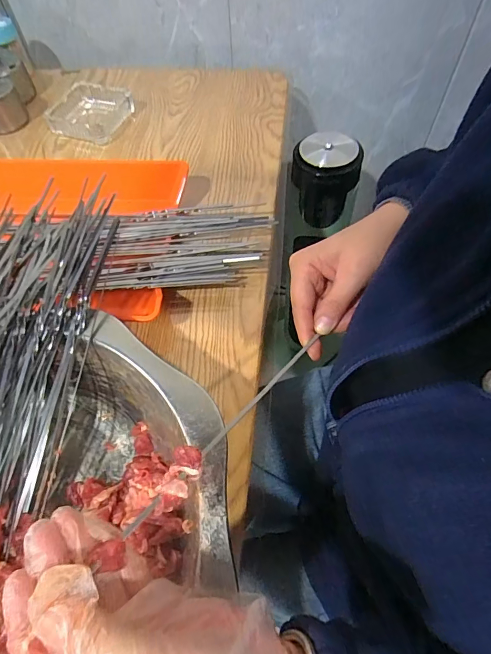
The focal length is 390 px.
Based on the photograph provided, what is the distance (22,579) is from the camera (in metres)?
0.188

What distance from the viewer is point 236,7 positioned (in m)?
0.683

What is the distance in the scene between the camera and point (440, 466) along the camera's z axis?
21.1 cm

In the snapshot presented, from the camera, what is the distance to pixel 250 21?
0.697m

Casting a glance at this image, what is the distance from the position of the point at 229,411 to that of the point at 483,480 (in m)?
0.226

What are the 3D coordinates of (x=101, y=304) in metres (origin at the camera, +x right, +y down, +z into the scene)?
(-0.166, -0.025, 0.440)

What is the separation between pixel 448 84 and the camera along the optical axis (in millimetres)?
773

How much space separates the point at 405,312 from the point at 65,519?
235 millimetres

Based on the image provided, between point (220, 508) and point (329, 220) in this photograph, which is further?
point (329, 220)

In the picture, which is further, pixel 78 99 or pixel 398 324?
pixel 78 99

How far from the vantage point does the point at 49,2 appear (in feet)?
2.148

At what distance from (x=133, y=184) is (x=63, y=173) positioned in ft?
0.292

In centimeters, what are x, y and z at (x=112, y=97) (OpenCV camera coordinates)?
(-21.2, -36.5, 61.5)

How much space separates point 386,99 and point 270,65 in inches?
9.49

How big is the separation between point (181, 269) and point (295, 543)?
331mm

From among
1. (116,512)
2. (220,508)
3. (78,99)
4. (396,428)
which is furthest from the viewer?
(78,99)

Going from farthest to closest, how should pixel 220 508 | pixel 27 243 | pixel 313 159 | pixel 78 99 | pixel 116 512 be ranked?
pixel 313 159, pixel 78 99, pixel 27 243, pixel 116 512, pixel 220 508

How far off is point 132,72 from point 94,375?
606 millimetres

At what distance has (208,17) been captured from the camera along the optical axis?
0.692 meters

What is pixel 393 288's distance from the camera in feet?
0.888

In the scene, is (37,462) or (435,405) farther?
(37,462)

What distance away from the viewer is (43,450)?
32.1 cm

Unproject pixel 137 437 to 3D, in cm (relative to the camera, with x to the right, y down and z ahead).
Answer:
(-9.6, 9.9, 34.2)
